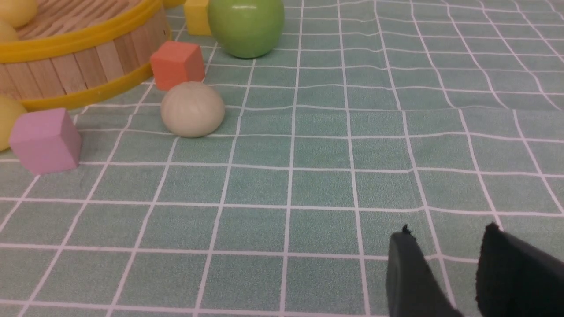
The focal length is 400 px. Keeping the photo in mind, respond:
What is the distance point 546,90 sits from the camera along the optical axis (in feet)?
1.289

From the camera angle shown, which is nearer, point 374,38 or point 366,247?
point 366,247

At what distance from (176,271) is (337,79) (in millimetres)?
252

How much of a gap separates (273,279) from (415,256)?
160mm

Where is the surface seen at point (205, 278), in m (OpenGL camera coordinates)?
(-0.052, -0.069, -0.244)

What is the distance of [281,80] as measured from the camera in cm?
40.7

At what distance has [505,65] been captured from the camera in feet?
1.401

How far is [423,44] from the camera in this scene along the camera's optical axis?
46.4cm

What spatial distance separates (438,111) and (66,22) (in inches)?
14.81

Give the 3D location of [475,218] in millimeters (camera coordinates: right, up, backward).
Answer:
(127, -36, -276)

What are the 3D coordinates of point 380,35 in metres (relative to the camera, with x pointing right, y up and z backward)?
(0.109, 0.157, -0.481)

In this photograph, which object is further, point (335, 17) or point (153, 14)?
point (335, 17)

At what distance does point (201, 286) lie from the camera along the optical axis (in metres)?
0.240

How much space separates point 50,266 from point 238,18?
0.273 m

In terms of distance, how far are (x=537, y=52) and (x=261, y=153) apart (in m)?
0.344

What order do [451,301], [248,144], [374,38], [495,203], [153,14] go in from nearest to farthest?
[451,301]
[495,203]
[248,144]
[153,14]
[374,38]

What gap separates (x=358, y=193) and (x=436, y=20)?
0.325 meters

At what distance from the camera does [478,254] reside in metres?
0.256

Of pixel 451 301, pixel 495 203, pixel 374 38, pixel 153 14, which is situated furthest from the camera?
pixel 374 38

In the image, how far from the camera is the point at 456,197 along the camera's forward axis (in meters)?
0.290

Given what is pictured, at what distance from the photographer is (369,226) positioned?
0.890 feet

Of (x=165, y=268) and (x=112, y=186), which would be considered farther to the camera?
(x=112, y=186)

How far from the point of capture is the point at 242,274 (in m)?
0.246
